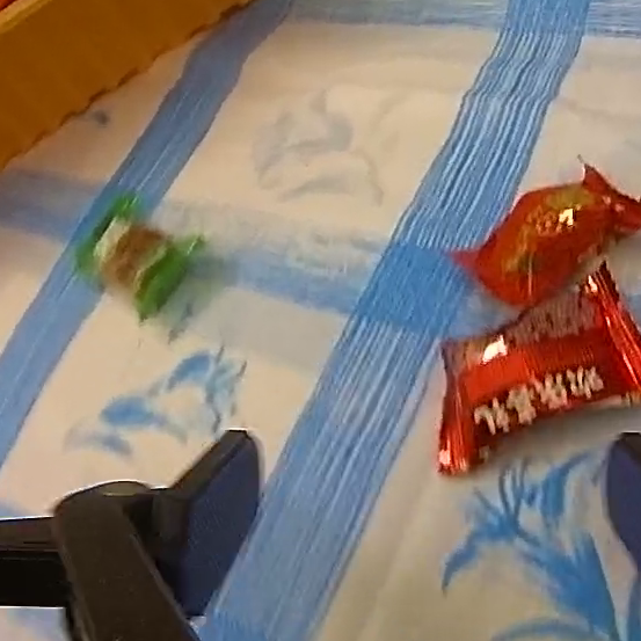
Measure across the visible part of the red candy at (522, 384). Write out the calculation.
True size ~ 5.0 cm
Edges: (441, 426), (636, 327)
Apparent size = sqrt((636 - 441)**2 + (426 - 327)**2) = 219 px
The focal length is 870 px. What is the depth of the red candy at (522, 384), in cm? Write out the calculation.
Depth = focal length * true size / apparent size = 870 * 5.0 / 219 = 19.9 cm
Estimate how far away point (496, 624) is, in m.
0.170
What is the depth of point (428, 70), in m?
0.275
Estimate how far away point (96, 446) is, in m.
0.226
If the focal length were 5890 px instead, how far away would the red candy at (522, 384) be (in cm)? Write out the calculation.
Depth = focal length * true size / apparent size = 5890 * 5.0 / 219 = 134.5 cm
